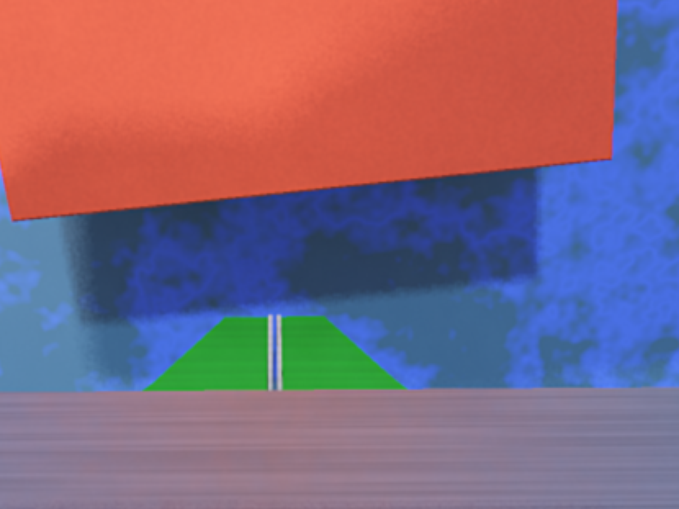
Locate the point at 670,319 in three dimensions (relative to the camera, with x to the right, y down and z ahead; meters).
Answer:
(0.066, 0.013, 0.172)

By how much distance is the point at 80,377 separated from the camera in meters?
0.164

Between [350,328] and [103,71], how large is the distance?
0.257 ft

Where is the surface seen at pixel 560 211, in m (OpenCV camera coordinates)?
(0.042, -0.008, 0.161)

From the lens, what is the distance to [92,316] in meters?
0.159

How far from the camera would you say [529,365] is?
17.3 centimetres

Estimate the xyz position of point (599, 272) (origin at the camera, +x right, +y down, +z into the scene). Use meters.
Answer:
(0.050, 0.003, 0.167)

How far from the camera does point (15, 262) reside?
15.4cm

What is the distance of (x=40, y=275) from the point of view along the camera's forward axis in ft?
0.509

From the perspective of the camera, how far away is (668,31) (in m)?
0.150

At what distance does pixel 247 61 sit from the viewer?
0.108 metres

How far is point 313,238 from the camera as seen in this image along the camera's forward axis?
158 mm

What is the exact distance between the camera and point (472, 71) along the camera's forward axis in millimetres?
111
